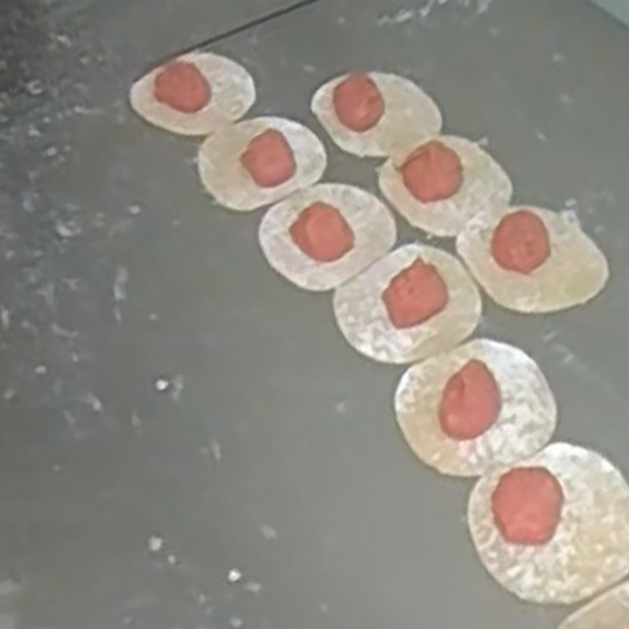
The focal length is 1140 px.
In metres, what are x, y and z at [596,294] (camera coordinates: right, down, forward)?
(0.165, -0.012, 0.673)

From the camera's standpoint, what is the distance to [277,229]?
27.61 inches

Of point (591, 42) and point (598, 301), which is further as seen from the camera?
point (591, 42)

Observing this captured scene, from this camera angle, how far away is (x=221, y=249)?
696 mm

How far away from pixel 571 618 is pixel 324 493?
5.26 inches

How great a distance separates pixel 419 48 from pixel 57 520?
0.427 meters

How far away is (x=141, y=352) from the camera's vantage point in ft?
2.122

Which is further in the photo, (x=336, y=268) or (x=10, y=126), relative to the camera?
(x=10, y=126)

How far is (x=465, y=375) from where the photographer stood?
61.4 centimetres

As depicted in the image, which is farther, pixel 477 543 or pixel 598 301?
pixel 598 301

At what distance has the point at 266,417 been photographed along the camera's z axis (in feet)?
2.053

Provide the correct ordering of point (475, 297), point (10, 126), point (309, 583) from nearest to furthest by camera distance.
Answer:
point (309, 583)
point (475, 297)
point (10, 126)

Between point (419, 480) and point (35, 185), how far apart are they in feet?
1.048

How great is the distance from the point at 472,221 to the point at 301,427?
17.8 centimetres

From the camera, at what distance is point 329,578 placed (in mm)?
564

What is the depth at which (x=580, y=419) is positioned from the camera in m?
0.619

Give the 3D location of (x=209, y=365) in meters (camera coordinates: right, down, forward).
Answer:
(-0.059, 0.029, 0.645)

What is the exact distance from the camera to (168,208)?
2.354ft

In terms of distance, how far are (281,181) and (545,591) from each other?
303 millimetres

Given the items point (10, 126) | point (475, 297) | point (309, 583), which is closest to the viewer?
point (309, 583)

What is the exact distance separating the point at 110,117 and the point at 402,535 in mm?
365

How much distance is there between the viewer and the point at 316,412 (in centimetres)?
62.6

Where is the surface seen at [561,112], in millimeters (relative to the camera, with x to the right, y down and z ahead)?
(167, -137, 767)
